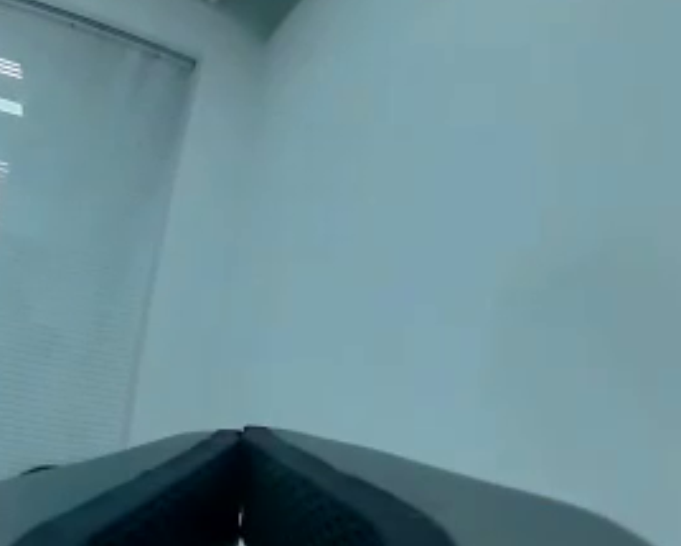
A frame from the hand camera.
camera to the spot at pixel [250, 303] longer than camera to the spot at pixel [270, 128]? No
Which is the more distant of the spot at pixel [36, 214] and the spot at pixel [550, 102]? The spot at pixel [36, 214].
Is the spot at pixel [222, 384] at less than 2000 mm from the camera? Yes
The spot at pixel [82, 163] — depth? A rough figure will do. Looks like 1162 mm.
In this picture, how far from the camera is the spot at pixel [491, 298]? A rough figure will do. Looks like 634 mm.
